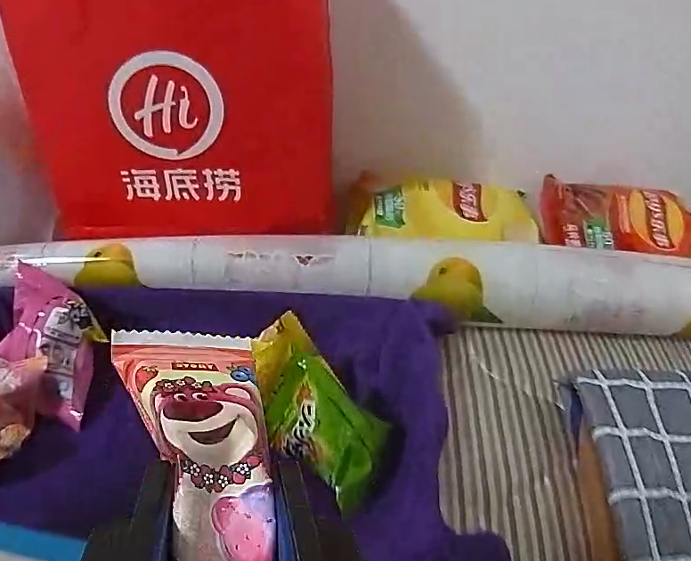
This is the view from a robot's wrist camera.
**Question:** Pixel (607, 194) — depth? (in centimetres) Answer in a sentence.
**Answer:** I'd estimate 47.1 cm.

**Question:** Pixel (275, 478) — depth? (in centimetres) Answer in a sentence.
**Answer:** I'd estimate 10.3 cm.

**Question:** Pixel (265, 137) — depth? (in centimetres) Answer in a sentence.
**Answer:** I'd estimate 37.0 cm.

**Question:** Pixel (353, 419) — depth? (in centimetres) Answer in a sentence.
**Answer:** I'd estimate 27.8 cm.

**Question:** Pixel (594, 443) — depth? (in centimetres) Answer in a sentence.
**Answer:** I'd estimate 29.4 cm.

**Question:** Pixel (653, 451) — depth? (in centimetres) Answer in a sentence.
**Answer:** I'd estimate 28.2 cm.

